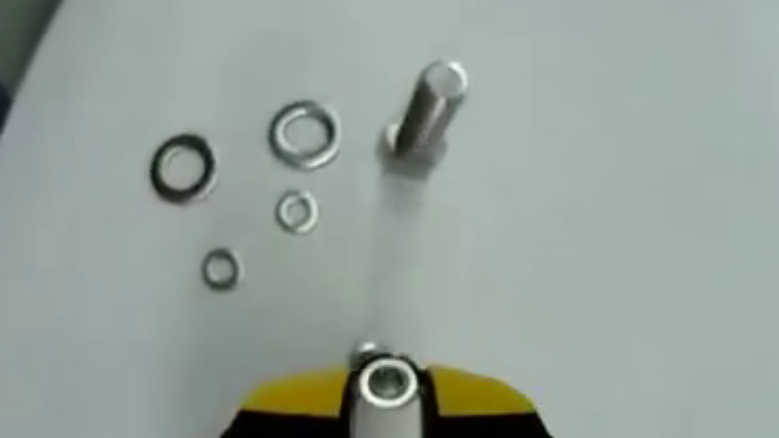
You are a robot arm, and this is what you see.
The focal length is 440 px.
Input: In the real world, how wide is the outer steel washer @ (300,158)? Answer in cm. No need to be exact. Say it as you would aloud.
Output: Three centimetres
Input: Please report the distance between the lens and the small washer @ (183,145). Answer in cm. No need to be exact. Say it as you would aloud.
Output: Twenty-one centimetres
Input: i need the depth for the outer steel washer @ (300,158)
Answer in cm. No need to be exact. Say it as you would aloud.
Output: Twenty-one centimetres
